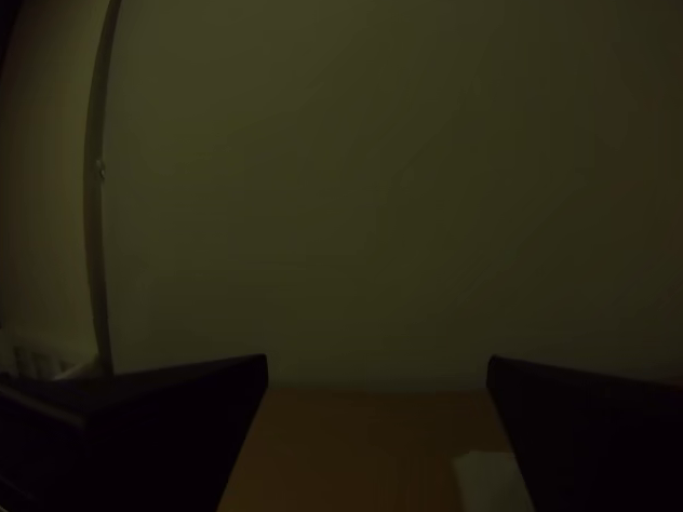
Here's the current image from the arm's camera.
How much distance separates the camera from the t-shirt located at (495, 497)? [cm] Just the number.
30.9

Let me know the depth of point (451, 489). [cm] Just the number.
34.1

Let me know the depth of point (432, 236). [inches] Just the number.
23.3

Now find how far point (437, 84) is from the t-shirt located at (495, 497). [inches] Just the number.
23.6

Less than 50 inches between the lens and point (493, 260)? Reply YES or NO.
YES.

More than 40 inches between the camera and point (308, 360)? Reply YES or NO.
NO.

